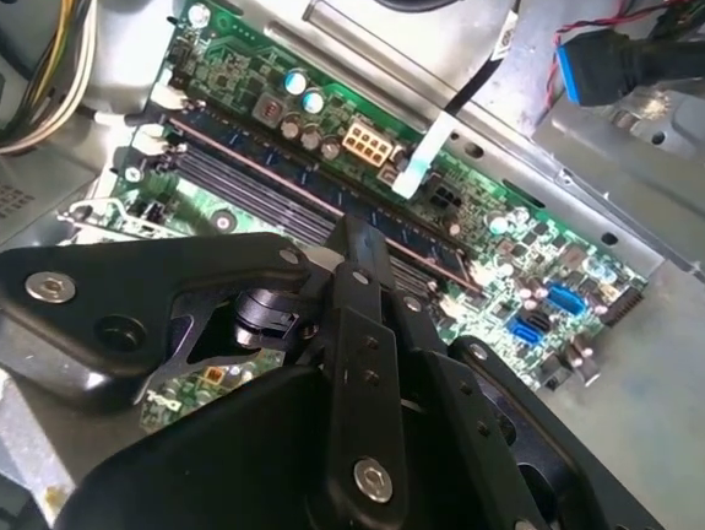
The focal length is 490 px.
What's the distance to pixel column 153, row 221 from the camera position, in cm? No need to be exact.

~21 centimetres.

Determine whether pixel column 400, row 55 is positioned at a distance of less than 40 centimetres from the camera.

Yes.

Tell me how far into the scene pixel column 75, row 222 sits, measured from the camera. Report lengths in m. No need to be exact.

~0.19 metres.

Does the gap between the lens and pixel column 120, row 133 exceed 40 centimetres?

No.

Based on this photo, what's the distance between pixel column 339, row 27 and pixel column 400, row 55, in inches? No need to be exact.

~1 inch.

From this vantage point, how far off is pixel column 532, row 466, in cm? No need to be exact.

~10 centimetres.

